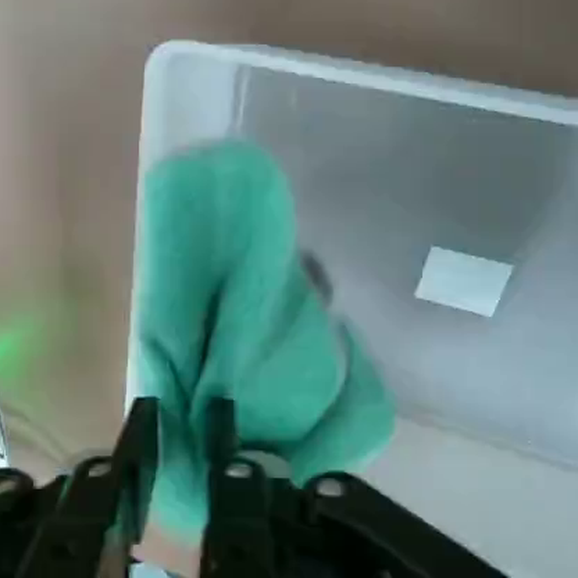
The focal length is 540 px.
the green cloth at (x=239, y=302) above/below tool axis (wrist cam) - up by 0.036m
sideways alignment to the green cloth at (x=239, y=302) - right by 0.016m
